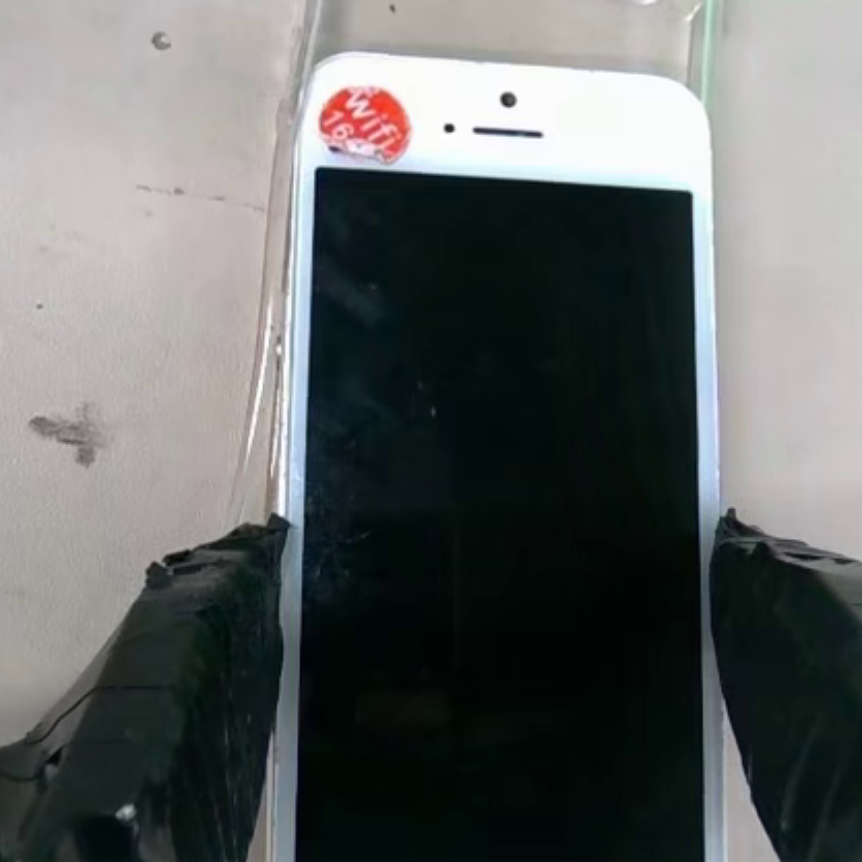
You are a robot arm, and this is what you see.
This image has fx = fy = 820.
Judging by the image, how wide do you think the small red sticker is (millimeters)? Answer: 11
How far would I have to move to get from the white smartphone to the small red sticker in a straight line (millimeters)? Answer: 54
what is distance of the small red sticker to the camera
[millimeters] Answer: 100
